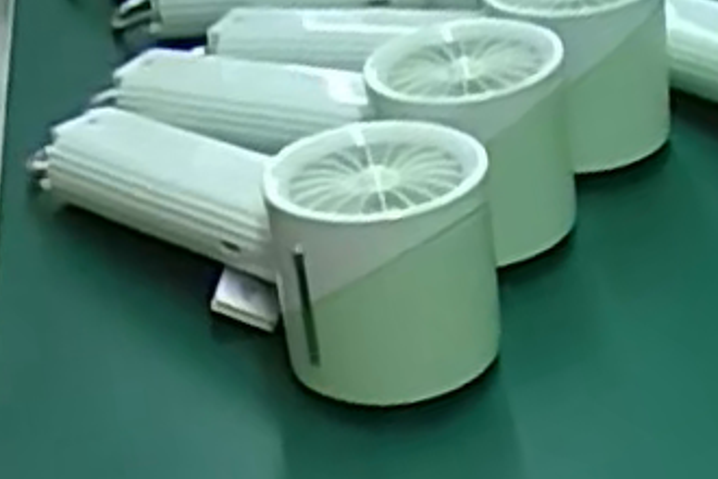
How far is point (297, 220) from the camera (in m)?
0.386
